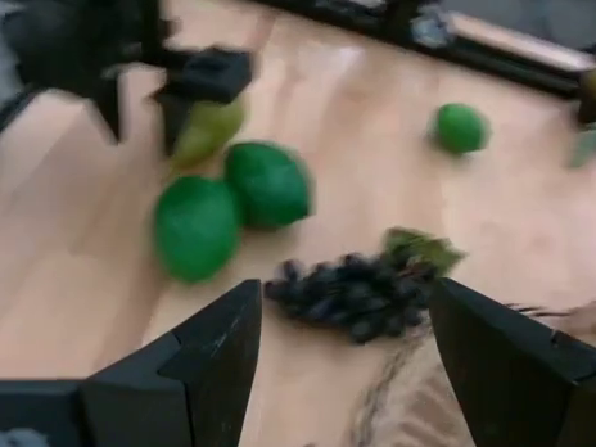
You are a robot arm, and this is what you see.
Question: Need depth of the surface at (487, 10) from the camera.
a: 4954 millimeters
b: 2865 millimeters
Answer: b

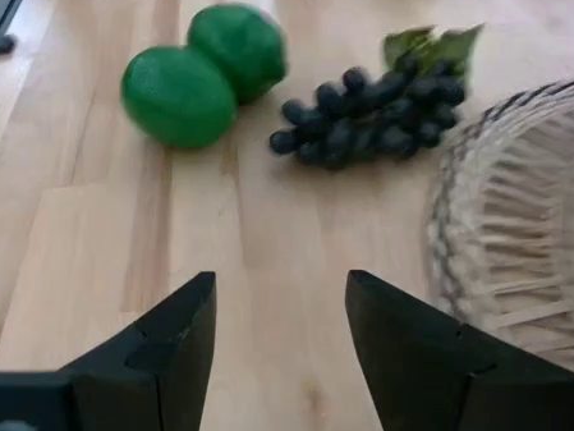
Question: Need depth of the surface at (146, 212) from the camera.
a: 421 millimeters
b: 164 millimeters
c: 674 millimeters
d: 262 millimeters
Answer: d

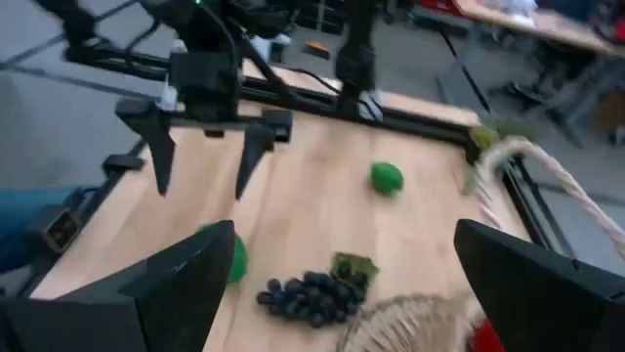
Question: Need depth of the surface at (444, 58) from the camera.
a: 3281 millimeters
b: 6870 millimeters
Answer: a

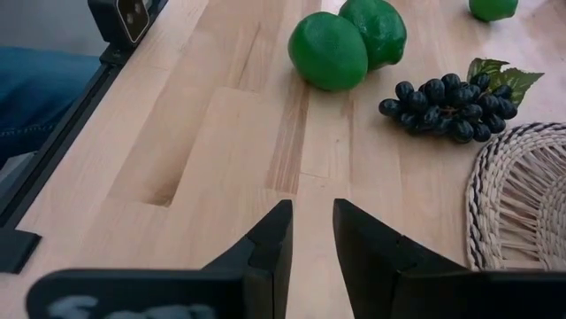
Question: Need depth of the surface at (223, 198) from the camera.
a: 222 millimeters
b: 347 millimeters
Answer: a

